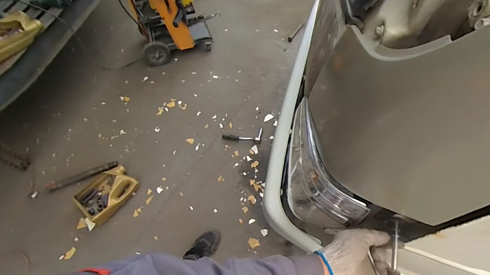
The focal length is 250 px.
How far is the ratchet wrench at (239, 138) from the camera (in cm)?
158.0
